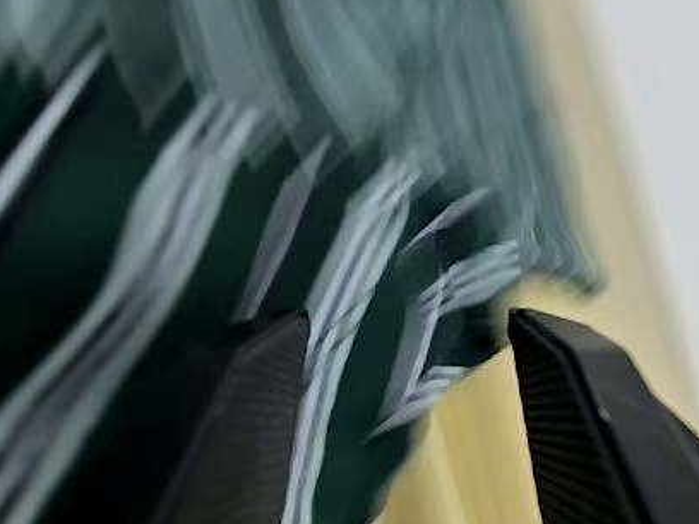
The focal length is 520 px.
How far is pixel (x=528, y=386) from where the picture was taken?
=> about 0.082 m
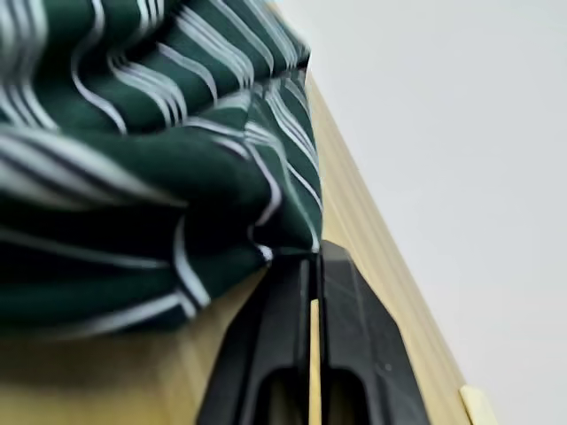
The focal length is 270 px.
How far is pixel (x=72, y=204) from where the picture was taken?
=> about 0.057 m
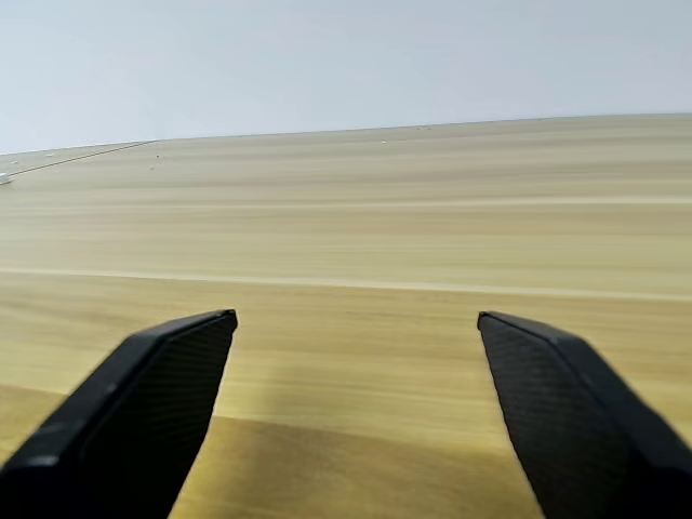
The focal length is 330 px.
How far is pixel (x=366, y=290) from where the picture was taken?
=> about 0.171 m
